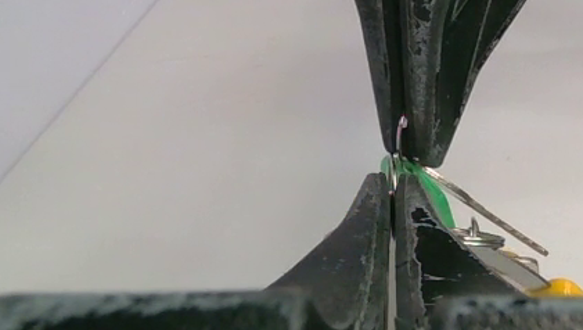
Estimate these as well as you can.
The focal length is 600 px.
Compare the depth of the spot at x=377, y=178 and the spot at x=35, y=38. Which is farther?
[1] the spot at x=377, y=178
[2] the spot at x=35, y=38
[2] the spot at x=35, y=38
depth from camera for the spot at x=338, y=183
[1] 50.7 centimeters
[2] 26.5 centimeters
[1] 50.7 centimeters
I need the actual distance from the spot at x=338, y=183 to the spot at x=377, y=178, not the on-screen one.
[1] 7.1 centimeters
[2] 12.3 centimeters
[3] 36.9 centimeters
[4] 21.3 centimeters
[3] 36.9 centimeters
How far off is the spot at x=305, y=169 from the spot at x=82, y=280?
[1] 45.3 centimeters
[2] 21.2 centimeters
[2] 21.2 centimeters
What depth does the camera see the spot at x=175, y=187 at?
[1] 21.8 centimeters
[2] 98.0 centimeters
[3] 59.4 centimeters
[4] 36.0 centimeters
[3] 59.4 centimeters
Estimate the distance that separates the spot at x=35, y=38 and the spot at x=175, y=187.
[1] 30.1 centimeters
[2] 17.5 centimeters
[1] 30.1 centimeters
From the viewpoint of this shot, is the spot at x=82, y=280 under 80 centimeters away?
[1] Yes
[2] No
[1] Yes
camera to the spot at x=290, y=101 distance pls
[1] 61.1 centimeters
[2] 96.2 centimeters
[1] 61.1 centimeters
